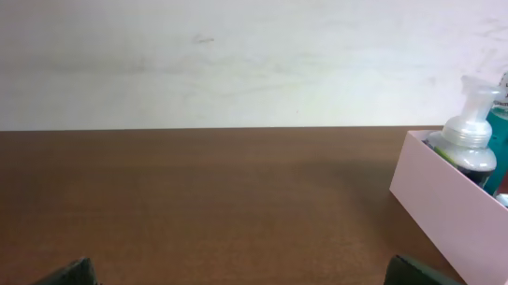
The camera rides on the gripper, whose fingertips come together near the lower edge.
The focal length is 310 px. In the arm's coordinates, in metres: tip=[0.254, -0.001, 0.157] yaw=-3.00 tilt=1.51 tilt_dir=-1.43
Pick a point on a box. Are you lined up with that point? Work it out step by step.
Box: at (490, 244)
Going straight down, the gripper lands: below the image
Gap right in the image ≈ 0.224 m
Gap up in the image ≈ 0.134 m
Image right, in the arm's axes = (cos(yaw), sin(yaw)) = (cos(-3.00), sin(-3.00)) = (-0.990, -0.141)
Image up, in the arm's axes = (-sin(yaw), cos(yaw)) = (0.141, -0.990)
Move = gap right * image right + gap up * image up = 0.224 * (-0.990, -0.141) + 0.134 * (0.141, -0.990) = (-0.203, -0.164) m
New position = tip + move = (0.254, -0.001) + (-0.203, -0.164) = (0.051, -0.165) m
Distance to move = sqrt((-0.203)^2 + (-0.164)^2) = 0.261 m
Lined up (within 0.02 m)? 0.261 >= 0.02, so no
